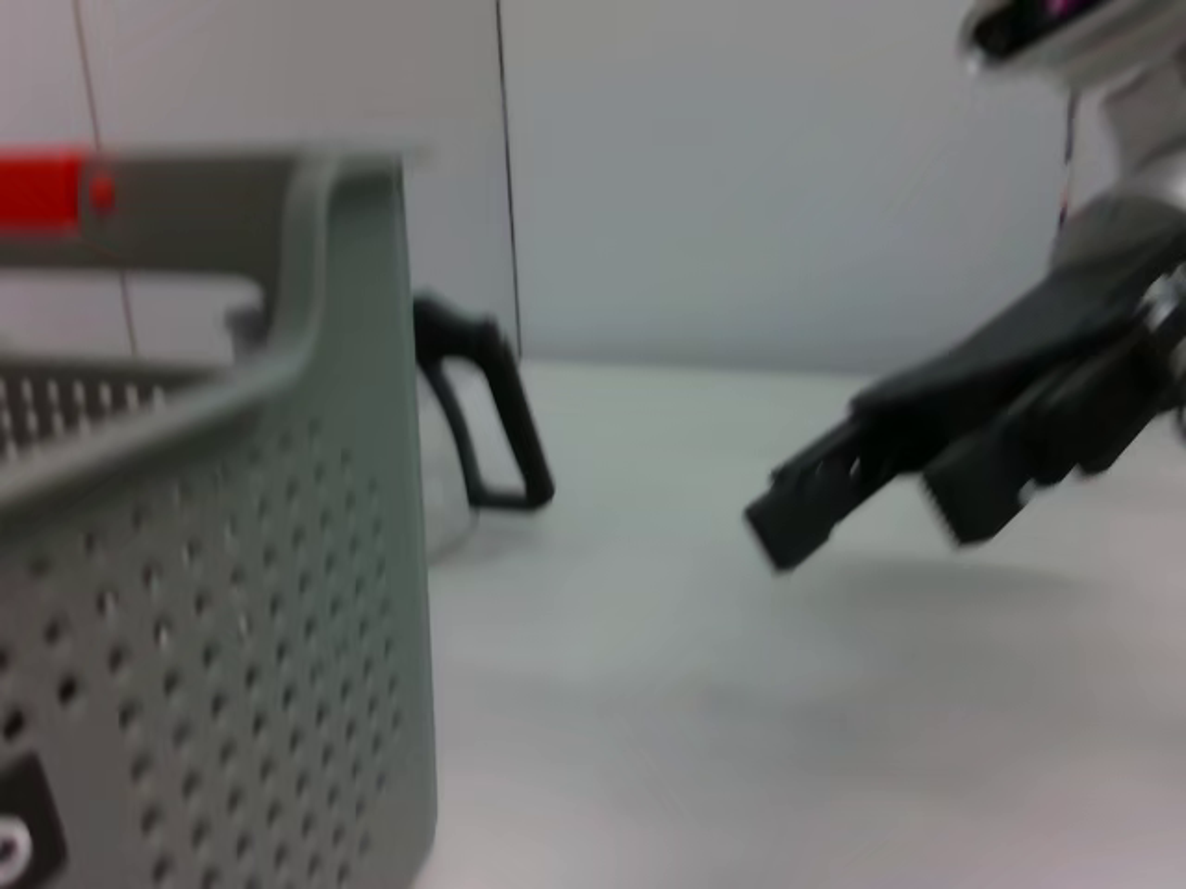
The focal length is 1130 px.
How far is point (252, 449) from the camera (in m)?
0.207
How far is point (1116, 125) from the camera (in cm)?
36.5
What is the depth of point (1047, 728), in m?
0.359
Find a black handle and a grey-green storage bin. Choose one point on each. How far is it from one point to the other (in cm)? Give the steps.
Black handle: pixel (447, 334), depth ~ 47.4 cm
Grey-green storage bin: pixel (215, 693), depth ~ 20.2 cm
Difference in the image plane ~ 9.3 cm
Depth difference = 47.4 - 20.2 = 27.2 cm
Total distance = sqrt(difference in the image plane**2 + depth difference**2) = sqrt(9.3**2 + 27.2**2) = 28.7 cm
